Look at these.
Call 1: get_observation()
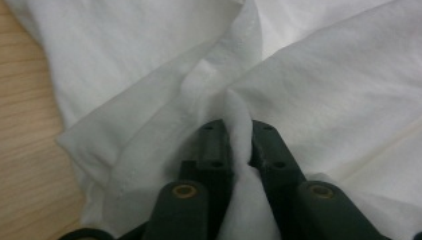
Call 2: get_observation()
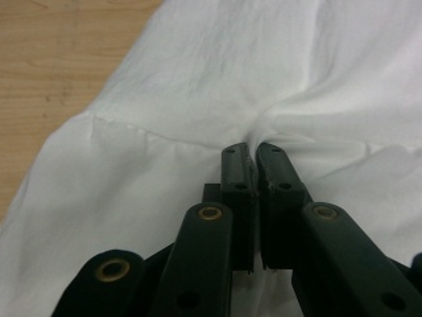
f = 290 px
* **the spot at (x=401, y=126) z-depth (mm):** 108
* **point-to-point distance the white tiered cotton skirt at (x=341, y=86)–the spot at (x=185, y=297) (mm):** 110
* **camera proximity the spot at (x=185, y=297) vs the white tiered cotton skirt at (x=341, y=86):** spot at (x=185, y=297)
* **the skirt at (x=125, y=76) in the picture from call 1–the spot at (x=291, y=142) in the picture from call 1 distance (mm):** 81
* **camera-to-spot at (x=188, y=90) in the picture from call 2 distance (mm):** 128
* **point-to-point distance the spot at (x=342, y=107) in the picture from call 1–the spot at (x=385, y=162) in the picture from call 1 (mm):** 33
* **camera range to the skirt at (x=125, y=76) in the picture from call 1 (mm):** 136
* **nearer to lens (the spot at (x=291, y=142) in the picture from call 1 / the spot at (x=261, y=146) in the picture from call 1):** spot at (x=261, y=146) in the picture from call 1
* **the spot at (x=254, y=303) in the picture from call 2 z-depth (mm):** 80
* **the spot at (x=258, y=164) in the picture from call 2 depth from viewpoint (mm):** 94
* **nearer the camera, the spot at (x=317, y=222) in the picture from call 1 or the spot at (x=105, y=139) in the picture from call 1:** spot at (x=317, y=222) in the picture from call 1
